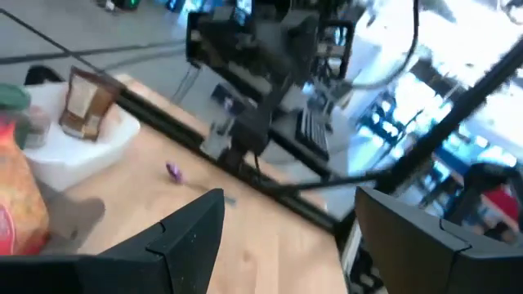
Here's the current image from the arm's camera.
Operator: how far is the white bin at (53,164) away from the gripper tips
Report lengths in cm.
Robot: 33.4 centimeters
